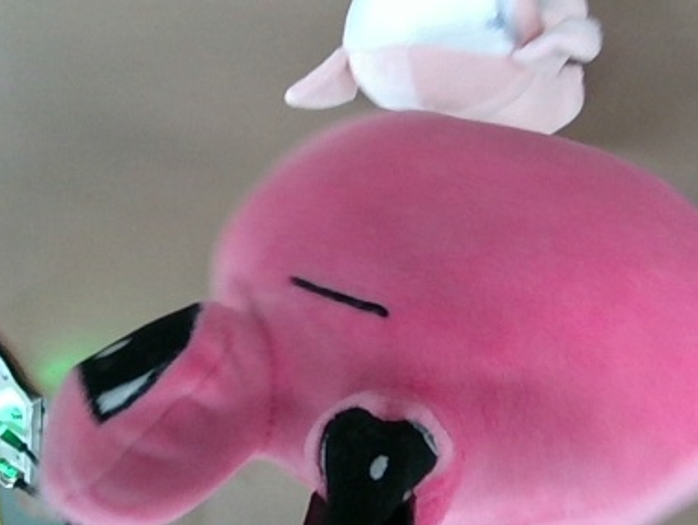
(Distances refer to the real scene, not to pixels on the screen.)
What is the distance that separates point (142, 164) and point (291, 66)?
0.678 feet

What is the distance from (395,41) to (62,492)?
0.845 ft

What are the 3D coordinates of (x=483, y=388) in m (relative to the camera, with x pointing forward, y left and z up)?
(0.173, -0.033, -0.031)

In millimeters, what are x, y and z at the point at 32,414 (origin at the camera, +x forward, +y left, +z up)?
(942, 398, -192)

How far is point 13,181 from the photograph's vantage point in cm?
82.2

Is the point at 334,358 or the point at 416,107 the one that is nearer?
the point at 334,358

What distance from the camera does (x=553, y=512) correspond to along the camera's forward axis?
6.65 inches

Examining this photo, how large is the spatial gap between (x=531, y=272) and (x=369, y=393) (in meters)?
0.053

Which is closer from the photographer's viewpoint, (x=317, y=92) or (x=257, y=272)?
(x=257, y=272)

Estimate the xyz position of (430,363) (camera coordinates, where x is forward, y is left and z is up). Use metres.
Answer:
(0.175, -0.020, -0.025)

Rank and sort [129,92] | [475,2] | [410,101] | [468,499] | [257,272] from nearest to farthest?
[468,499] < [257,272] < [475,2] < [410,101] < [129,92]

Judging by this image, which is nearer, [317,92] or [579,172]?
[579,172]

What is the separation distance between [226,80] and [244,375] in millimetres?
489

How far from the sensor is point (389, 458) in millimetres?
145

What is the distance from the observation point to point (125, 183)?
28.85 inches

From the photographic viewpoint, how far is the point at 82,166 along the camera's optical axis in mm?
756

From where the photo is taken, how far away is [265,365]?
0.183 metres

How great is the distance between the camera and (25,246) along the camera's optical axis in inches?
33.56

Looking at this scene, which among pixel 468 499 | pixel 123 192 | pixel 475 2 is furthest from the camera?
pixel 123 192

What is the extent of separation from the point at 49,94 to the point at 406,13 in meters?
0.521

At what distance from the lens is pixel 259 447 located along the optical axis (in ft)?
0.607

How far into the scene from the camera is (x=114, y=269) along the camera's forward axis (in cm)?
78.5

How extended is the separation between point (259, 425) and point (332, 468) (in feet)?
0.130
